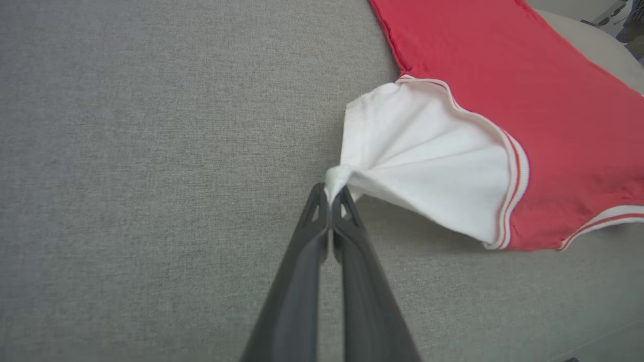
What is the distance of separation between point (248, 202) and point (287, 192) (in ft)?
0.088

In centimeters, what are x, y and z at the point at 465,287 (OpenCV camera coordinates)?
(11.0, 8.7, 18.2)

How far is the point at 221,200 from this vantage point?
16.1 centimetres

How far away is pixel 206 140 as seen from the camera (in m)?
0.171

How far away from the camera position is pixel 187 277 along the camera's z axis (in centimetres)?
14.5

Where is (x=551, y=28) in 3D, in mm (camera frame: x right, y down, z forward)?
(362, -226, 362)

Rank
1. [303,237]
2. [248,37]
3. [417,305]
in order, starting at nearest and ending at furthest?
[303,237] < [417,305] < [248,37]

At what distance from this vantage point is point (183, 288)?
0.142 meters

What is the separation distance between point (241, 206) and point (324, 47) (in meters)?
0.161

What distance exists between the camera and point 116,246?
0.461 ft

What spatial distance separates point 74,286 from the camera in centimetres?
13.0

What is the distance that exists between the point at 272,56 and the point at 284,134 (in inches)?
2.98

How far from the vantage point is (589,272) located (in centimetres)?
21.2

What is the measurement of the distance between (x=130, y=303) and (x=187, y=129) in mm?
112

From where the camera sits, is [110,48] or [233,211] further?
[110,48]

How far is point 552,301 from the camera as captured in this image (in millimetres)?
196

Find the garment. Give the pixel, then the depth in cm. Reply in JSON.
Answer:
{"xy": [528, 100], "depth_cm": 27.0}

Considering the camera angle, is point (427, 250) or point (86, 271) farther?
point (427, 250)
